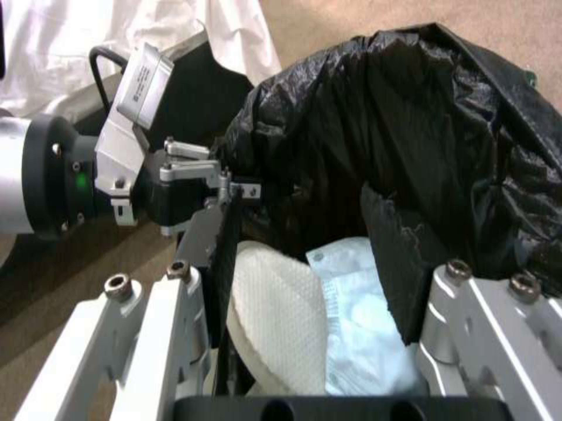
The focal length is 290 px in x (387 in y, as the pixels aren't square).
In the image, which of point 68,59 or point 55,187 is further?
point 68,59

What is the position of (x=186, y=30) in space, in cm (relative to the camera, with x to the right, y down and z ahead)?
(-19.6, -28.5, 59.4)

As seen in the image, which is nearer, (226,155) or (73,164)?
(73,164)

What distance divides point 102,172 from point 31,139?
4.3cm

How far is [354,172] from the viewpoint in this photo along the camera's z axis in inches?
8.66

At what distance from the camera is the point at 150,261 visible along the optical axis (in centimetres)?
80.3

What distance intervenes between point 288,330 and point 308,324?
16 mm

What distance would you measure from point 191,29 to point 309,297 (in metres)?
0.545

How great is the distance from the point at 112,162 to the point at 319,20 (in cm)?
129.6

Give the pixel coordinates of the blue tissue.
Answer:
(363, 327)

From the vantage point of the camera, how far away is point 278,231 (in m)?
0.264

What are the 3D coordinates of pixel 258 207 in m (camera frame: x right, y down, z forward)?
(-0.020, -0.003, 0.256)

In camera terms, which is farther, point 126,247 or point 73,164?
point 126,247

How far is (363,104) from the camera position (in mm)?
190

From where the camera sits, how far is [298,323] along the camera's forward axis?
8.54 inches

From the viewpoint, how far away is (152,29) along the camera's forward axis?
56.4cm

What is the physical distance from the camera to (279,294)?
0.221 meters

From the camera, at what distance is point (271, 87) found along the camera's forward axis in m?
0.219
